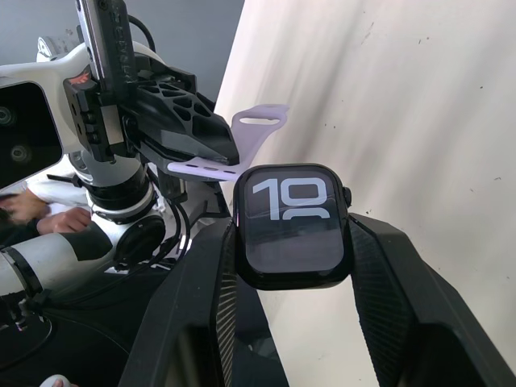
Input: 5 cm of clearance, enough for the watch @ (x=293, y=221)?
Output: Yes.
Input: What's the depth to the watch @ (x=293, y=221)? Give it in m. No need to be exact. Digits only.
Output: 0.09
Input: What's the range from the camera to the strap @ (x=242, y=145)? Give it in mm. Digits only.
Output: 128
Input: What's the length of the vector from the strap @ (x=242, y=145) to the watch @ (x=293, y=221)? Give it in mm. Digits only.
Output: 47
